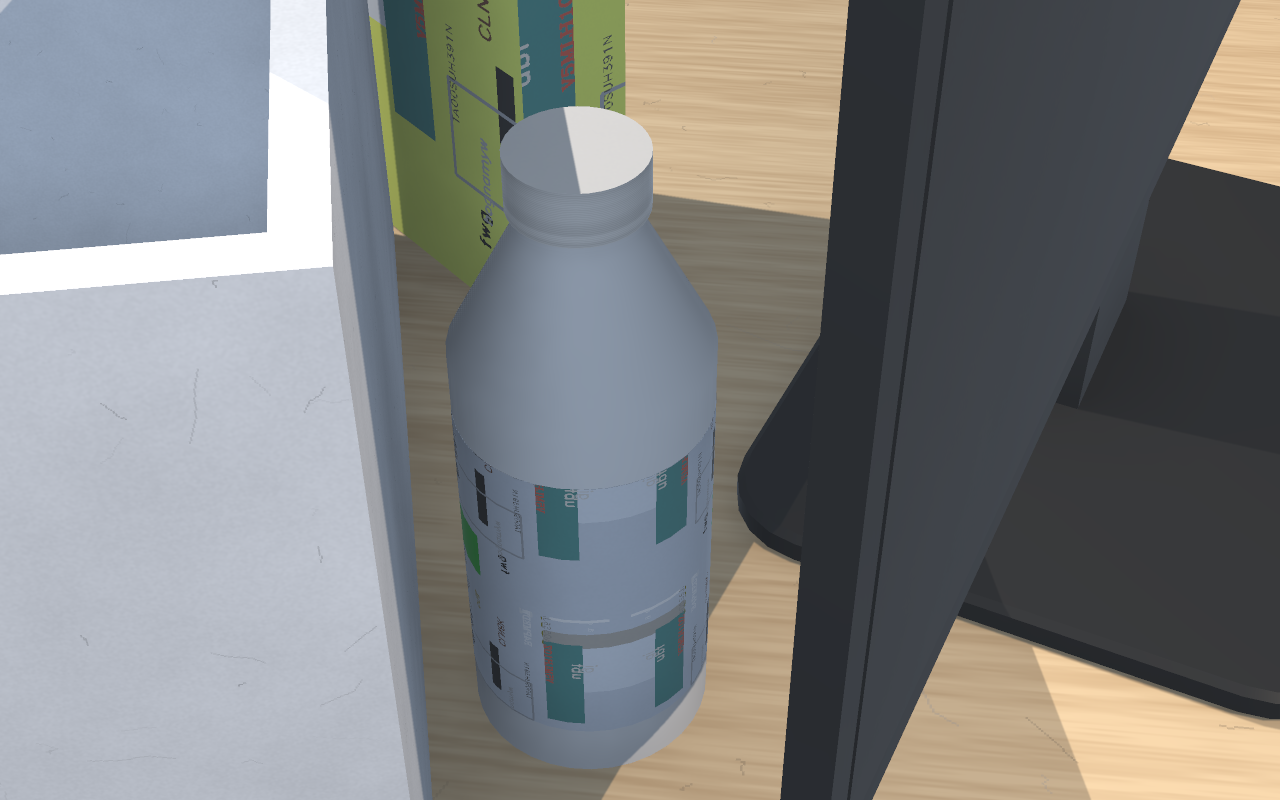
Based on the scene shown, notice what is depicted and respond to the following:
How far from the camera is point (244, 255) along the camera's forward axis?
9.36 inches

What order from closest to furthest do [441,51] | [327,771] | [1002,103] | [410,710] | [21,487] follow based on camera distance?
1. [1002,103]
2. [21,487]
3. [327,771]
4. [410,710]
5. [441,51]

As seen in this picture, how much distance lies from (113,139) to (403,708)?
0.29 m

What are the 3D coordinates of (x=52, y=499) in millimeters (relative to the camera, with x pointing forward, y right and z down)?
(256, -82, 14)

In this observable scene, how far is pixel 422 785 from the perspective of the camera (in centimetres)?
38.1

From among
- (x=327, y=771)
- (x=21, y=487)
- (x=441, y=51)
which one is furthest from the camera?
(x=441, y=51)

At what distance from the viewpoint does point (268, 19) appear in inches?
21.08

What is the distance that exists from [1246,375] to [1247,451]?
3.3cm

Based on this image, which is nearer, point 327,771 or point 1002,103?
point 1002,103

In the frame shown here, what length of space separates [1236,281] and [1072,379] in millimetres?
85

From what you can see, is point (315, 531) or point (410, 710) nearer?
point (315, 531)

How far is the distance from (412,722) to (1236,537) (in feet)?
0.80

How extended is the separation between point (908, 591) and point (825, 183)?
0.36 meters

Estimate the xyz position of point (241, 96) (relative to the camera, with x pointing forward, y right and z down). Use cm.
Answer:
(55.2, -12.0, -9.1)

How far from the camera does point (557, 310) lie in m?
0.36

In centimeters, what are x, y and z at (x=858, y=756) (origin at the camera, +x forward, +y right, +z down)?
(28.3, 3.4, 5.5)

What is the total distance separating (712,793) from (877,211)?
0.868ft

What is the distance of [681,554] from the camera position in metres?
0.41

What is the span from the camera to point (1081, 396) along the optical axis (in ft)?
1.72

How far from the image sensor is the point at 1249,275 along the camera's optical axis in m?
0.57

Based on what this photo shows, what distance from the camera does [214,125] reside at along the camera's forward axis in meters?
0.56

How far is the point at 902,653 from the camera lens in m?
0.29

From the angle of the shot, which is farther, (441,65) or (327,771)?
(441,65)
